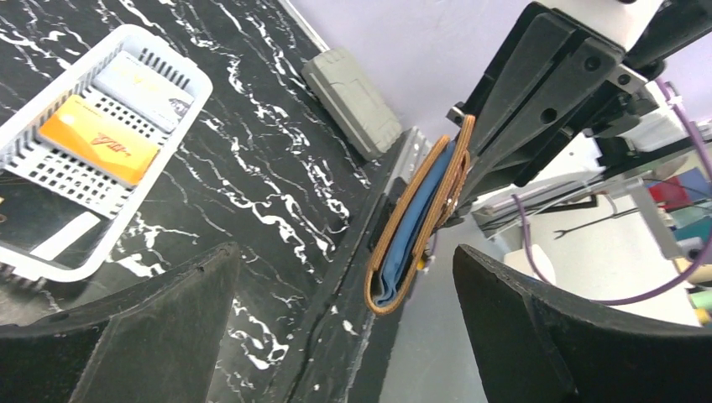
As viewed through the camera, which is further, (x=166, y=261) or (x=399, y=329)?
(x=399, y=329)

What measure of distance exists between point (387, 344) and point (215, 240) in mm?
286

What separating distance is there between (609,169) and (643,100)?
27.2 cm

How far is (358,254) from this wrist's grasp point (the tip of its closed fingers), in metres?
0.41

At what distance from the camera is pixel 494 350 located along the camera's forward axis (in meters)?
0.11

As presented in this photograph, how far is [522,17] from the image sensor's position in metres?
0.21

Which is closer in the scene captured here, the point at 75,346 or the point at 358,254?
the point at 75,346

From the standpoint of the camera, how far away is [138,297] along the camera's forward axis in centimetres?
8.6

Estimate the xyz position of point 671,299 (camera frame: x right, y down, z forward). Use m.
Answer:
(1.863, 0.546, 2.073)

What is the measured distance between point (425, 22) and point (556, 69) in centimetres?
56.5

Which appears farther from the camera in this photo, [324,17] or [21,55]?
[324,17]

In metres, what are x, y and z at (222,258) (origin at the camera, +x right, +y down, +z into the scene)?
(-0.045, 0.019, 0.130)

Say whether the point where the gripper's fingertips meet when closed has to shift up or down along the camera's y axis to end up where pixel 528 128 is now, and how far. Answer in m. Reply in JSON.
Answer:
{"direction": "up", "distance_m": 0.063}

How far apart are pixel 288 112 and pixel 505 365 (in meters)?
0.52

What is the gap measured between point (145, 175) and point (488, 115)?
30.1cm

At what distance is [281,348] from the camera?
406 millimetres

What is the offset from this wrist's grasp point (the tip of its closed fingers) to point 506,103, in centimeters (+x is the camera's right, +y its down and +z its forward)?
(9.5, -7.7, 6.2)

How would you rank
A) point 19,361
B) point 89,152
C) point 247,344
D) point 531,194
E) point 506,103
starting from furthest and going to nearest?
point 531,194 > point 247,344 > point 89,152 > point 506,103 > point 19,361

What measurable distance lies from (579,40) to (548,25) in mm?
19

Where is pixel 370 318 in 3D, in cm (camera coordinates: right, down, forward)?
(3.0, 16.2, 51.8)

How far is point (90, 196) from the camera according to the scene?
32.7cm

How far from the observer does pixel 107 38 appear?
36.3cm

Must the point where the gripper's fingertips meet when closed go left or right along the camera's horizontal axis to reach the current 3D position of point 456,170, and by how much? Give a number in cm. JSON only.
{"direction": "right", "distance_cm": 4.3}

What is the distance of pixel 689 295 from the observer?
213.0 centimetres

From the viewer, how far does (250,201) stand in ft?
1.49

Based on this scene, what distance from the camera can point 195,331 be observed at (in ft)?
0.35

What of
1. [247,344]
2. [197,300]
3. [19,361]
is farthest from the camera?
[247,344]
